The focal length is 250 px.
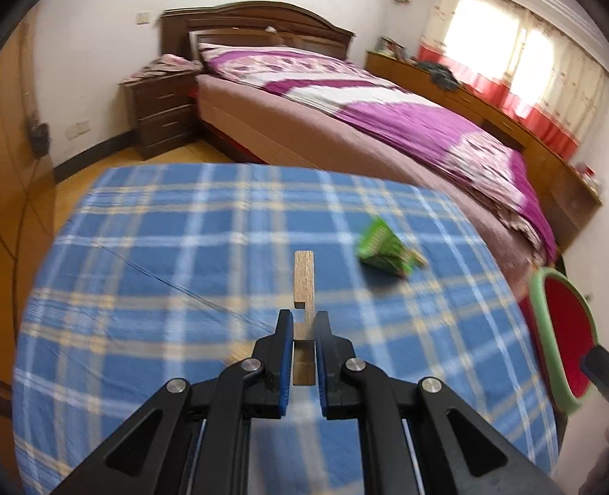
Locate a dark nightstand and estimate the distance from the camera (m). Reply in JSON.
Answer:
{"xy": [162, 110], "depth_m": 1.116}

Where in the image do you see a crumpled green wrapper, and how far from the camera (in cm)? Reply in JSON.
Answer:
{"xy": [384, 248], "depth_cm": 23.6}

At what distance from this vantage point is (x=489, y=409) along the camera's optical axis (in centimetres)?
13.7

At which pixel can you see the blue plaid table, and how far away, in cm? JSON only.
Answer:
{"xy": [170, 238], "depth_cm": 20.6}

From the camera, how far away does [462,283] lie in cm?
23.7

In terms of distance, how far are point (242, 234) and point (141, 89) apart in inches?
55.32

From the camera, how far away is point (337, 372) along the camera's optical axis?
0.248ft

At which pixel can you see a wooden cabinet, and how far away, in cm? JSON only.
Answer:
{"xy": [490, 110], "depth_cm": 183.8}

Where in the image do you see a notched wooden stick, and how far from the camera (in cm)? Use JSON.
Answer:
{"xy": [304, 282], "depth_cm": 13.2}

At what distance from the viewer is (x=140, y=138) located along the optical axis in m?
1.13

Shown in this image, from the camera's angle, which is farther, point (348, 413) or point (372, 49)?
point (372, 49)

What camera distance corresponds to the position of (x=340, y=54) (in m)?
2.08

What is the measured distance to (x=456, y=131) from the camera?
102.0cm

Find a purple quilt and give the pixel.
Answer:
(390, 110)

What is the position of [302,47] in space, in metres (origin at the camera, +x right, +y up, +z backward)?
(-0.028, 1.858, -1.728)

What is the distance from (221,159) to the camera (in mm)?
1334

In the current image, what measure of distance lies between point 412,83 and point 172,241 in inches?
127.88

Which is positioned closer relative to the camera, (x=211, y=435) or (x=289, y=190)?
(x=211, y=435)

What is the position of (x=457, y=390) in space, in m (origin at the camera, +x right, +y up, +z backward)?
(0.129, -0.120, -0.152)

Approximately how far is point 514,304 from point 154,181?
491 millimetres

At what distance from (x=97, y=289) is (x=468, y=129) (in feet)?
5.93

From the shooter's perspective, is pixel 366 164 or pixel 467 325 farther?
pixel 366 164

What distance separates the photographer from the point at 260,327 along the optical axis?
0.17 meters
